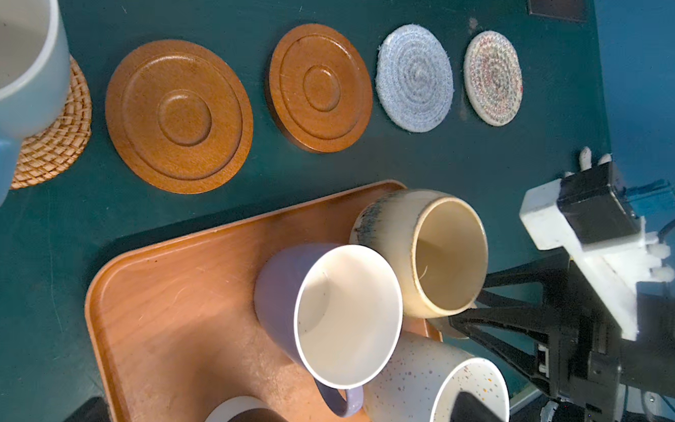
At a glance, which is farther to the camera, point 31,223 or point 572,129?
point 572,129

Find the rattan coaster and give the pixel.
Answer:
(45, 146)

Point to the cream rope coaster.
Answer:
(490, 78)

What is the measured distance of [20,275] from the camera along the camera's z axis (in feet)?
0.63

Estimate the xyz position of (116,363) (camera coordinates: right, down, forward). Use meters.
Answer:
(-0.157, 0.101, 0.223)

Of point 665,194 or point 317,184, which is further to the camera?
point 317,184

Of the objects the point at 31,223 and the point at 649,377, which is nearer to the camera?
the point at 31,223

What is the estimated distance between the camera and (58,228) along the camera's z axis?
7.96 inches

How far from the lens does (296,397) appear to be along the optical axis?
30.5 cm

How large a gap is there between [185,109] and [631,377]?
334 millimetres

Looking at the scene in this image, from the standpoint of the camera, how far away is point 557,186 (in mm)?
235

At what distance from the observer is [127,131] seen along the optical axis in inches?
8.54

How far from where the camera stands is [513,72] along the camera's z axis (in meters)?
0.46

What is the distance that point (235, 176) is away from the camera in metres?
0.27

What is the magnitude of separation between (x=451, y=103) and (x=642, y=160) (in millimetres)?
376

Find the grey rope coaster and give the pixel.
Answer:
[415, 78]

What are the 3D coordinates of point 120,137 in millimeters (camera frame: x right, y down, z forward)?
(-151, -48, 214)

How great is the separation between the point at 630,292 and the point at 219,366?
275mm

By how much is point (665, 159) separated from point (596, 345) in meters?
0.49

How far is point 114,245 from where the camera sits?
22.2cm
